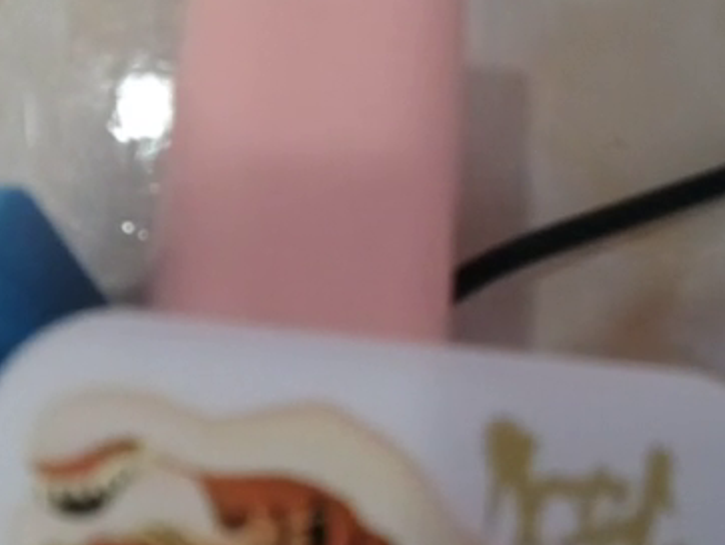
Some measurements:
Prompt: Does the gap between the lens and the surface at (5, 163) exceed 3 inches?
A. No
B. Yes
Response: B

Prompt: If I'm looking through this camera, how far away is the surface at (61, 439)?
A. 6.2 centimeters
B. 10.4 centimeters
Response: A

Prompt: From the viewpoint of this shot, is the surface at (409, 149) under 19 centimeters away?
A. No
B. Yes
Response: B

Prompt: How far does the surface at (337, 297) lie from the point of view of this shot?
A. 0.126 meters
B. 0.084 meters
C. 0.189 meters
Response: B

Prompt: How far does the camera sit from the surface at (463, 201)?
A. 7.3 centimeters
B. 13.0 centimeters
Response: B

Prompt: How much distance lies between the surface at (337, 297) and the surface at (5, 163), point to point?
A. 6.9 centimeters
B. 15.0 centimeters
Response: A

